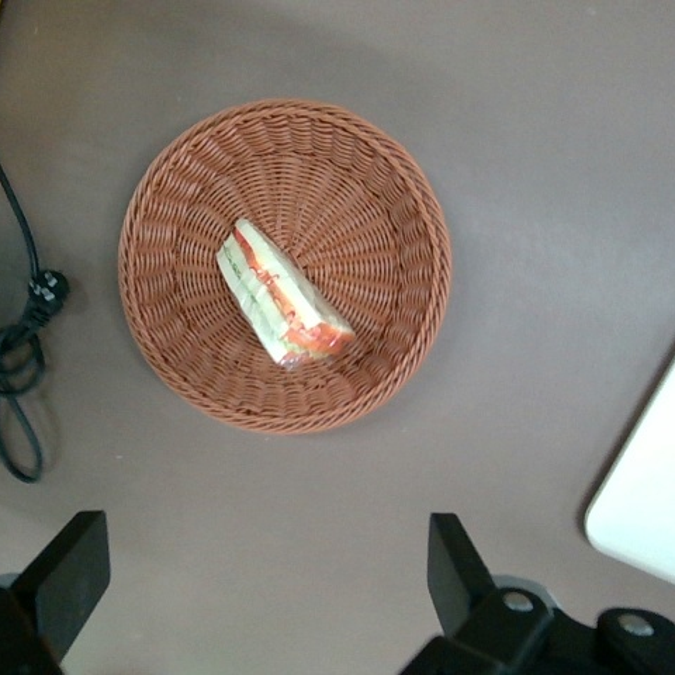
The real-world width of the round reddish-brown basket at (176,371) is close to 29 cm.
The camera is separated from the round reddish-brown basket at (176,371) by 51 cm.
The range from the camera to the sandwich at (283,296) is 43 cm.
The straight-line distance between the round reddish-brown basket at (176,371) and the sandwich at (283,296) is 14 cm.
